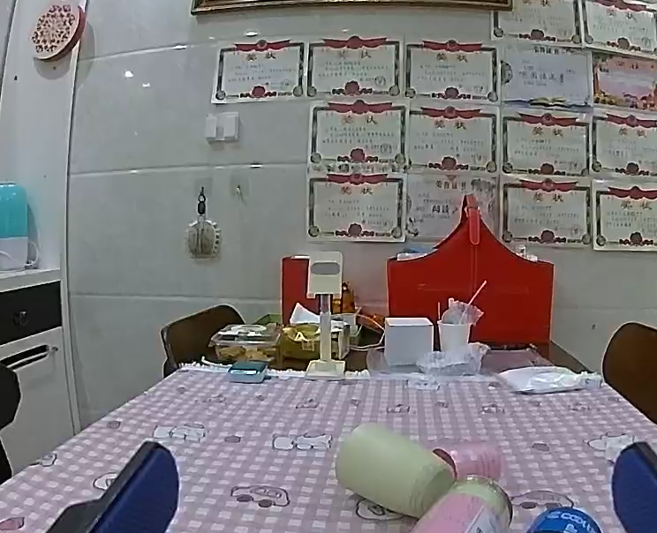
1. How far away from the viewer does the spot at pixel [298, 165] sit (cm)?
The spot at pixel [298, 165] sits about 155.2 cm away.
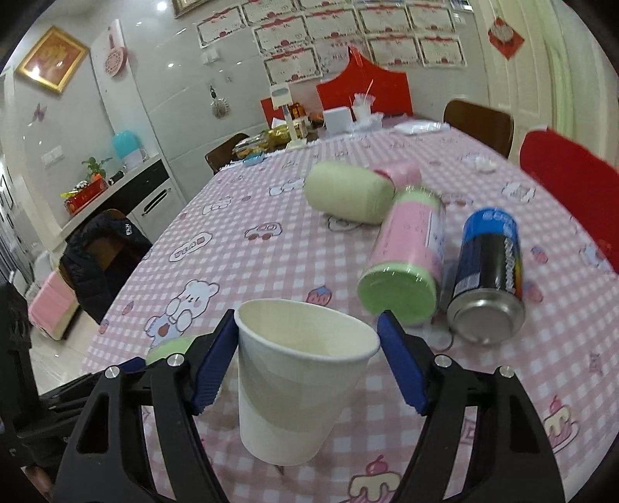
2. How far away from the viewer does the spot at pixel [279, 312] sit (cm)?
The spot at pixel [279, 312] sits about 12.7 cm away.
